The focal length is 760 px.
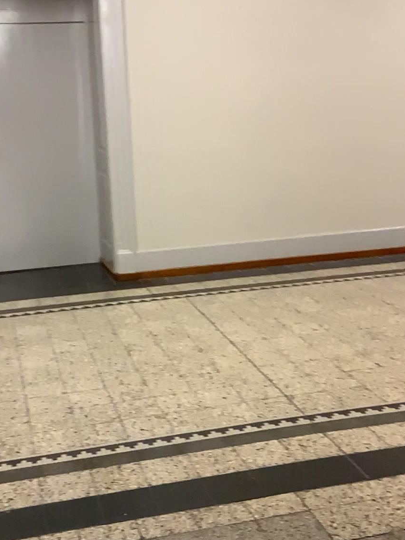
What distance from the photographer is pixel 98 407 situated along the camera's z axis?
3.61 metres

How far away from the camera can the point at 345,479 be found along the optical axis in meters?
2.92

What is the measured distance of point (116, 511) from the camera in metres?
2.72

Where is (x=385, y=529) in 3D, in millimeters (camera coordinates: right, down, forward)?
(612, 872, 2595)

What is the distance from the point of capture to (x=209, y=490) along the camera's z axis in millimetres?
2867

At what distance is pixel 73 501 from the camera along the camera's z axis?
280cm

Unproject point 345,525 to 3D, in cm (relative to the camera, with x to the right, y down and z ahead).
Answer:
(49, 87, 262)

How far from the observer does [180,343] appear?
4.46 metres

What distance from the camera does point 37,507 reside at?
2.76 meters

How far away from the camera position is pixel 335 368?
4032 mm

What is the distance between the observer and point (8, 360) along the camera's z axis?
14.0 ft
